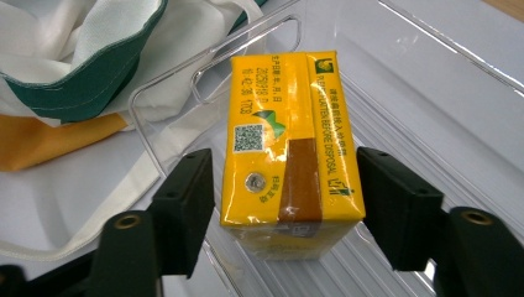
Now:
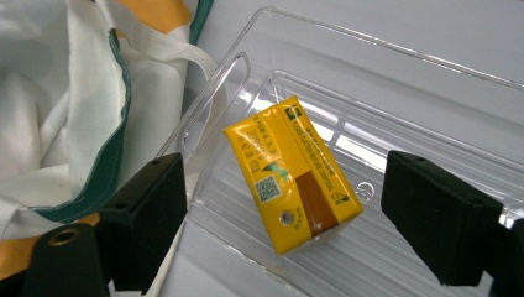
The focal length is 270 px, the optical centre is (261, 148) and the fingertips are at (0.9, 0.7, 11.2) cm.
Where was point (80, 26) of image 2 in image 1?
out of view
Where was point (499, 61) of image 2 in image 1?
out of view
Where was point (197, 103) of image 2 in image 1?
[226, 42]
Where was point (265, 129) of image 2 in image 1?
[280, 72]
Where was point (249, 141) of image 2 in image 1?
[254, 77]
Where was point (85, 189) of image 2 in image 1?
[66, 81]
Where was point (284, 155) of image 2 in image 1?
[290, 108]
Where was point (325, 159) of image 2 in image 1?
[340, 132]
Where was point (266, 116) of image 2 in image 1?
[289, 59]
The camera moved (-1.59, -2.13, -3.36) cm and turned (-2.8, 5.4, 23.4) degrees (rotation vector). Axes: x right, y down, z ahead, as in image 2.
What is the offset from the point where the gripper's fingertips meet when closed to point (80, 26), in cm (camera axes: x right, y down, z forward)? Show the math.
Same point in image 1: out of view, so can't triangulate
Estimated depth ≈ 20.4 cm
Right of the camera = (x − centre x) × depth / focal length = (80 − 261) × 20.4 / 270 = -13.7 cm
Down from the camera = (y − centre y) × depth / focal length = (26 − 148) × 20.4 / 270 = -9.2 cm
Offset = (right, down, depth) − fingertips = (-13.7, -9.2, 20.4) − (0.9, 0.7, 11.2) = (-14.6, -9.9, 9.2) cm
Is that point where the fingertips would close? no
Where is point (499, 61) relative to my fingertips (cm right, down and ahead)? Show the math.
Same point in image 1: out of view, so can't triangulate
Estimated depth ≈ 24.1 cm
Right of the camera ≈ 21.5 cm
Down from the camera ≈ -7.9 cm
Offset = (right, down, depth) − fingertips = (21.5, -7.9, 24.1) − (0.9, 0.7, 11.2) = (20.6, -8.6, 12.9) cm
Is that point where the fingertips would close? no
